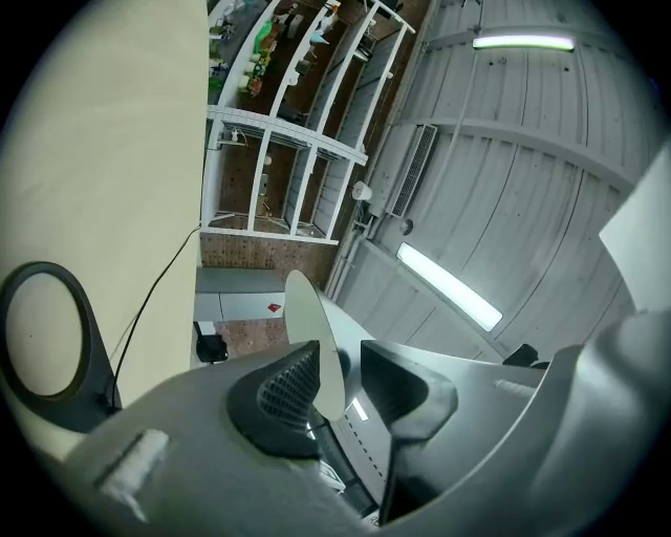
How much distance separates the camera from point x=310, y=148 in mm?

Depth: 1170 millimeters.

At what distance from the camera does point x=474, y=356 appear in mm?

Maybe 1146 millimeters.

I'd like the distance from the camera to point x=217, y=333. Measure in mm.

It's roughly 2448 millimeters from the lens.

